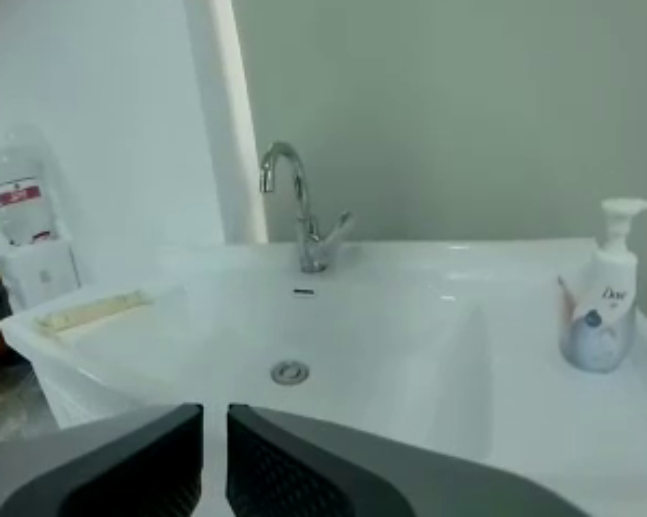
Camera-wise, point [386, 366] or point [61, 9], which is closer?
a: point [386, 366] b: point [61, 9]
Answer: a
the depth at the tap at pixel [310, 252]?
a: 25.0 in b: 2.4 in c: 5.3 in d: 11.5 in
Answer: a
Which of point [9, 31] or point [260, 375] is the shorter distance from the camera?
a: point [260, 375] b: point [9, 31]
Answer: a
Does point [310, 61] appear closer to the camera than point [18, 31] in this picture?
a: No b: Yes
Answer: b
How much distance separates the camera from point [295, 113]?
a: 30.7 in b: 15.3 in
Answer: a
